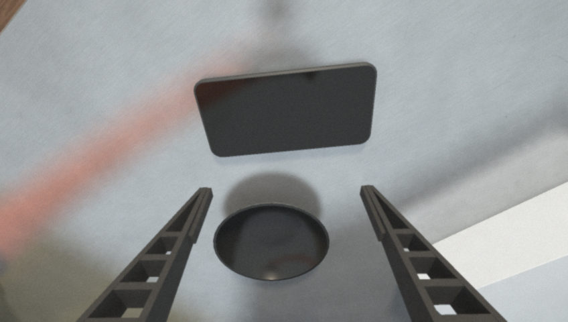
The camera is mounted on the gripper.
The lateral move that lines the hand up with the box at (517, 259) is 10 in to the right.
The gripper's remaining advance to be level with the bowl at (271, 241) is 4 in.
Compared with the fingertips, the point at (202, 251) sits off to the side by 4 in to the left.
